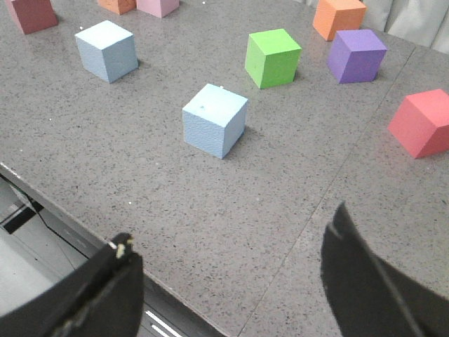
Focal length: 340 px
Euclidean distance to the block located at (x=214, y=116) from fingertips: 30.7 cm
